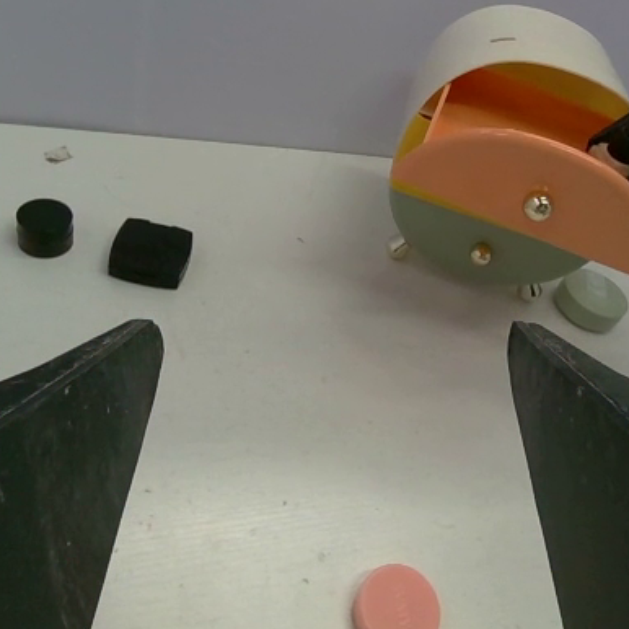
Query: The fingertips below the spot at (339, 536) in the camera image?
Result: no
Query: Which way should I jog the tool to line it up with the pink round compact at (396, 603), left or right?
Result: right
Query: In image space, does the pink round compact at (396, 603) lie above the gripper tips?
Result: no
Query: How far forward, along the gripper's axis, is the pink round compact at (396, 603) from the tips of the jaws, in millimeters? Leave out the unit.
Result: 9
